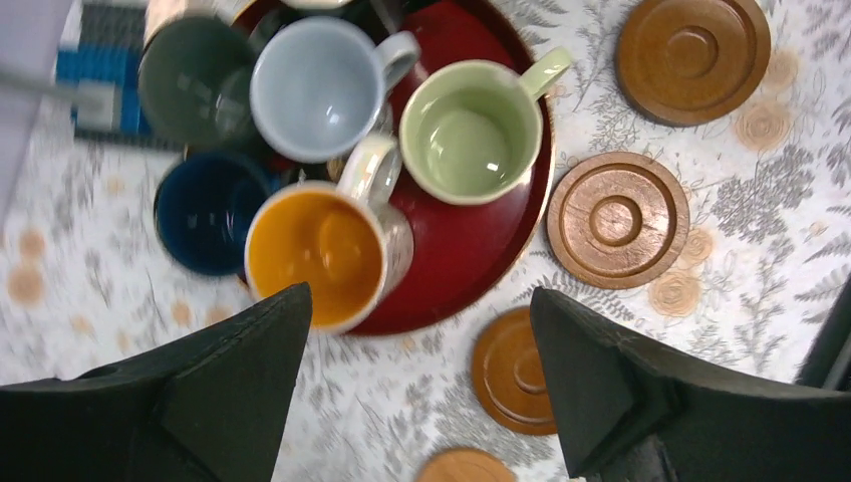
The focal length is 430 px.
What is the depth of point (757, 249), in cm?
34.0
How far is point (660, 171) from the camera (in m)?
0.334
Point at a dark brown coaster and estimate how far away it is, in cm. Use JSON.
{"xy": [509, 386], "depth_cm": 36.0}
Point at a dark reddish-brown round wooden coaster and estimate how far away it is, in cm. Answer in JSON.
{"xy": [695, 42], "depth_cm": 32.9}
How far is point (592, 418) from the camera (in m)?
0.098
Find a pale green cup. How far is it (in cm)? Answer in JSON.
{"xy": [471, 126], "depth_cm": 35.0}
